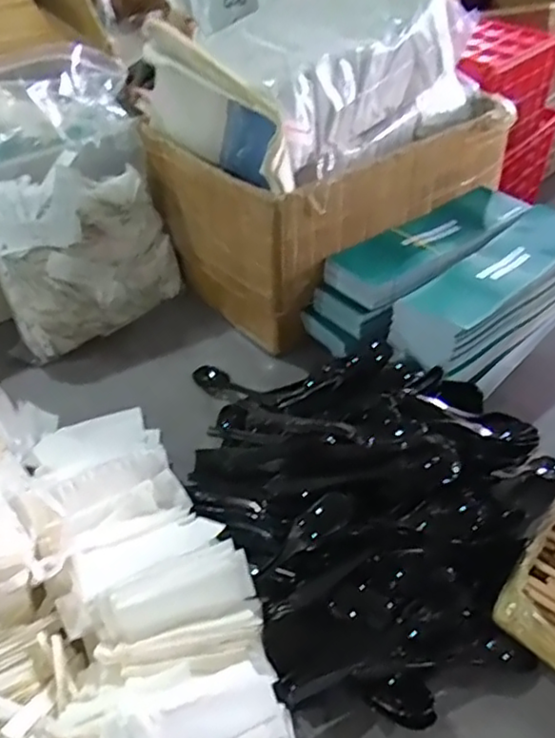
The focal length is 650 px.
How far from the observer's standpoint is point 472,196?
88.4 centimetres

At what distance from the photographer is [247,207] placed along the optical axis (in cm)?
70.8

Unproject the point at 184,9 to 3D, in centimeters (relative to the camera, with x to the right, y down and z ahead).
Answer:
(-21.6, -82.7, 152.6)

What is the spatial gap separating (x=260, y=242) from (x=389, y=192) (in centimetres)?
17.6

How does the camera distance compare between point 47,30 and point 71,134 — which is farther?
point 47,30

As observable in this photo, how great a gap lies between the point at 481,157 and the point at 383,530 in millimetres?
542

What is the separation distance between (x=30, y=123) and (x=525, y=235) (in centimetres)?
61.7

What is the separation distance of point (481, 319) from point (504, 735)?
40.3 cm

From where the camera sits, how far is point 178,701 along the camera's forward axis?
0.428m

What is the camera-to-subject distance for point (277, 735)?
437 millimetres

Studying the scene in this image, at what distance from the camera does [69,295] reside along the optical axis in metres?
0.802

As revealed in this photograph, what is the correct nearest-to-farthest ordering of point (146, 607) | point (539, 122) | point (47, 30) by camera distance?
point (146, 607), point (47, 30), point (539, 122)

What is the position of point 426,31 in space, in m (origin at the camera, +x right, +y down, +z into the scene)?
(0.171, -0.389, 0.772)

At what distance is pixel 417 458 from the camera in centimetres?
54.6

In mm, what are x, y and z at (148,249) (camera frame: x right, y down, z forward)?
(-170, -157, 860)

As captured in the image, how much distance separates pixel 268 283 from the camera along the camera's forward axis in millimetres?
753

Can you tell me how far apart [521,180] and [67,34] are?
1.414m

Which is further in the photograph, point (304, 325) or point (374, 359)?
point (304, 325)

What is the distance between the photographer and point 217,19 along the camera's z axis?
4.455 ft

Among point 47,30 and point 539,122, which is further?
point 539,122

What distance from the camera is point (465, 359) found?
2.286 ft

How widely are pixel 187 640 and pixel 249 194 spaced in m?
0.447

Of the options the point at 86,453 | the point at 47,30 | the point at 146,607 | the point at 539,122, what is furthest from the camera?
the point at 539,122
